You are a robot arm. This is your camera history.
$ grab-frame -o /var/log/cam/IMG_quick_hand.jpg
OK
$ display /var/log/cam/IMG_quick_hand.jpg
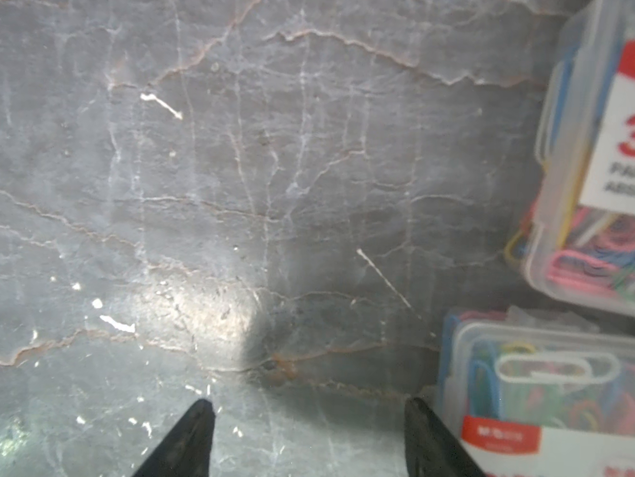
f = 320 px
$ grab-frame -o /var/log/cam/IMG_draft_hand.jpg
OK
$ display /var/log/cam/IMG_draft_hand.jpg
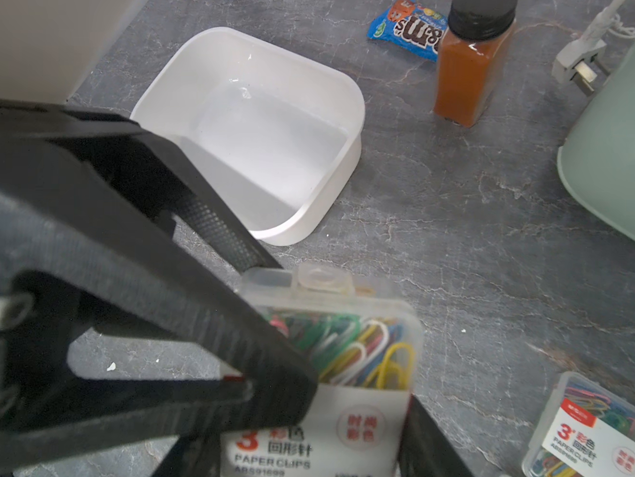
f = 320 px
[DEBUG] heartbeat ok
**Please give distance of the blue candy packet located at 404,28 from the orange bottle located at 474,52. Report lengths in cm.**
13.5cm

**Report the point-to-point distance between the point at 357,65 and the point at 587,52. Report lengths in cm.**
20.7cm

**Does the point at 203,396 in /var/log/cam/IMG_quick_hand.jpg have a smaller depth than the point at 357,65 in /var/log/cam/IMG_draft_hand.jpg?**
Yes

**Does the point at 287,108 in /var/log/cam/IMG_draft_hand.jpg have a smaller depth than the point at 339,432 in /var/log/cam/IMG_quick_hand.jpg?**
No

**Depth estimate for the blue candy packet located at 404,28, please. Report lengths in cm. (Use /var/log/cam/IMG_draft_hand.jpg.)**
33.8cm

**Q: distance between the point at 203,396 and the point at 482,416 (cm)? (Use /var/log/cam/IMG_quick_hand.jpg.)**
8.9cm

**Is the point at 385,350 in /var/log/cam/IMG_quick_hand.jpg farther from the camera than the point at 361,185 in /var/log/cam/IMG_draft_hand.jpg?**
No

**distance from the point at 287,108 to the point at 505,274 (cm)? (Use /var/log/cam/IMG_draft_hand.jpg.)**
27.1cm

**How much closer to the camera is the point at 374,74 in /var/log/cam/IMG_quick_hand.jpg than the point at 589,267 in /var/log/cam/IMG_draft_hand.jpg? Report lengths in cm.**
15.5cm

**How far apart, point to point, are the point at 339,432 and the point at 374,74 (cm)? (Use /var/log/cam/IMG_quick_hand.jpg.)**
10.9cm

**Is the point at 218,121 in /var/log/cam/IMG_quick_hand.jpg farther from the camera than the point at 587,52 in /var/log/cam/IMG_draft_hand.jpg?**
No

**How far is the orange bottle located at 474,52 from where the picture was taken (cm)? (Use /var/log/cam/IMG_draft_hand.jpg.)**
23.3cm

